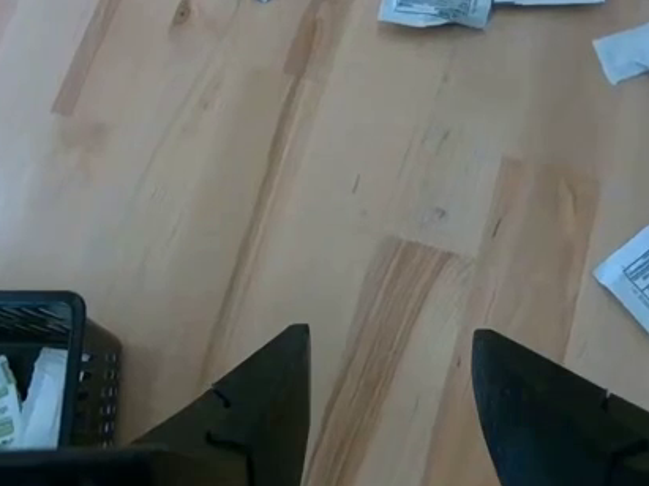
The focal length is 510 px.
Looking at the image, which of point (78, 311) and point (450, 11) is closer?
point (78, 311)

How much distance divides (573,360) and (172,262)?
17.6 centimetres

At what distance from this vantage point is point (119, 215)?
0.24 metres

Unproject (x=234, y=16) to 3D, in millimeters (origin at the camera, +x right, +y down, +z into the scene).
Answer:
(-45, -113, 260)

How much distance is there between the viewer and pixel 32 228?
24.8 cm

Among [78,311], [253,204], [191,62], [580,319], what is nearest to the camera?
[78,311]

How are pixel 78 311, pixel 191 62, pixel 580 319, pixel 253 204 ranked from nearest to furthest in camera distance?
1. pixel 78 311
2. pixel 580 319
3. pixel 253 204
4. pixel 191 62

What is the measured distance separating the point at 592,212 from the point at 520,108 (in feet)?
0.18

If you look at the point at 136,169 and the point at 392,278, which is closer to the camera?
the point at 392,278

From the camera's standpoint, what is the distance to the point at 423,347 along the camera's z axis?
208 millimetres

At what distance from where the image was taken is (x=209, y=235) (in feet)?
0.77

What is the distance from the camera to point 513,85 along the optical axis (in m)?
0.23

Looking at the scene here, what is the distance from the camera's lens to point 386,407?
0.20 metres

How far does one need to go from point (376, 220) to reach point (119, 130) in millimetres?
133

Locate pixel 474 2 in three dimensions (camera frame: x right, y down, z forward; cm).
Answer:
(7.1, -11.4, 24.1)

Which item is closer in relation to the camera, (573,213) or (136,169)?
(573,213)

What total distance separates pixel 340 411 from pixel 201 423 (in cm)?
15.1

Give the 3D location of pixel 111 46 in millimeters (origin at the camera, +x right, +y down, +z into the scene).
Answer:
(-108, -99, 267)

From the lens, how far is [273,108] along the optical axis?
0.24m

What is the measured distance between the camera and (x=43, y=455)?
0.04m

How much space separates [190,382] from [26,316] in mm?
68

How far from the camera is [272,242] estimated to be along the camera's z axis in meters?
0.23

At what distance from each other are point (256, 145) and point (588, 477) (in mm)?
205
